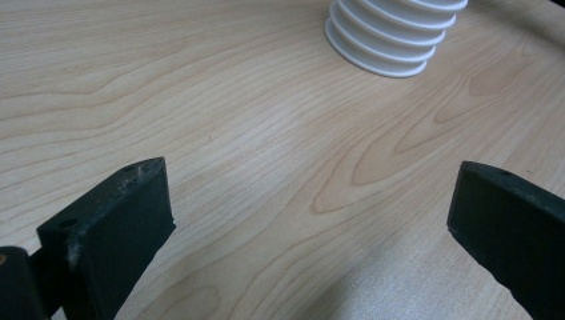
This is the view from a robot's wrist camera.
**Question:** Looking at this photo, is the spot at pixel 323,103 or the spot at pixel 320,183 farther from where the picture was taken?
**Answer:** spot at pixel 323,103

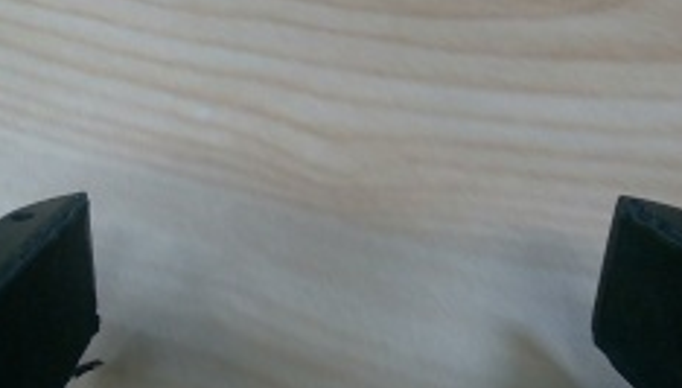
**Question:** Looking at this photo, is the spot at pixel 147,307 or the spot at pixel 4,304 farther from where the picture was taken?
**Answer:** spot at pixel 147,307

